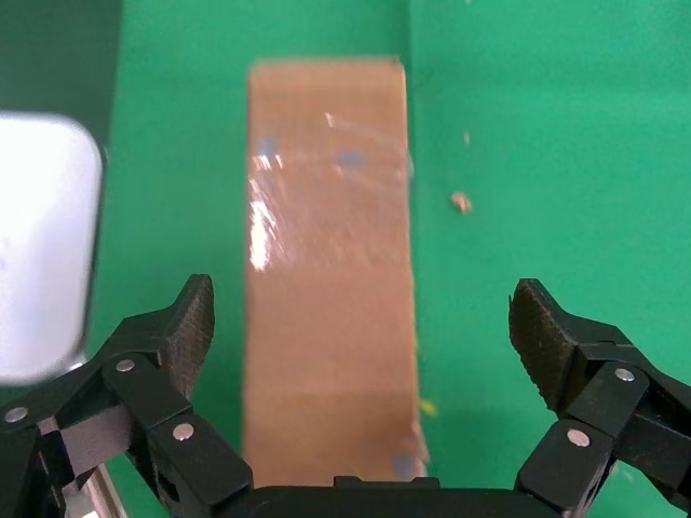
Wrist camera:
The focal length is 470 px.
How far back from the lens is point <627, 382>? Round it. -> That's 10 cm.
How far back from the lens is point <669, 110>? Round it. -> That's 42 cm.
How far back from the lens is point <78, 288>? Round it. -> That's 41 cm.
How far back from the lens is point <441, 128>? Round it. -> That's 43 cm.
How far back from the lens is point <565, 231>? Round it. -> That's 41 cm.
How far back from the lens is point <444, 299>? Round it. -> That's 40 cm.
